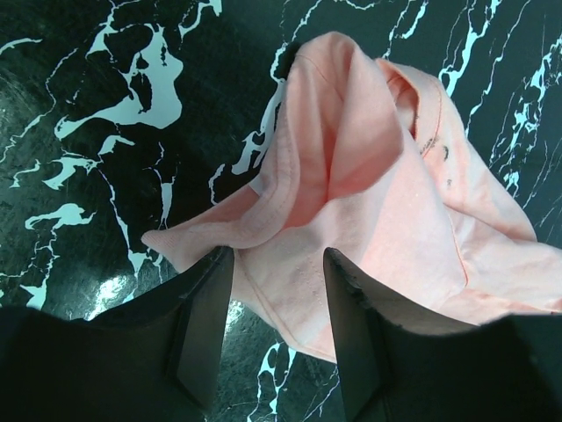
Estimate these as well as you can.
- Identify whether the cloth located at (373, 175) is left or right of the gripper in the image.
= right
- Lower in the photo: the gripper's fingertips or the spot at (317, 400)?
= the spot at (317, 400)
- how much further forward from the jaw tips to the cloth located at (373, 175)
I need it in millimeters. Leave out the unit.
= 35
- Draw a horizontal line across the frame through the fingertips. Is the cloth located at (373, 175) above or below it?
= above
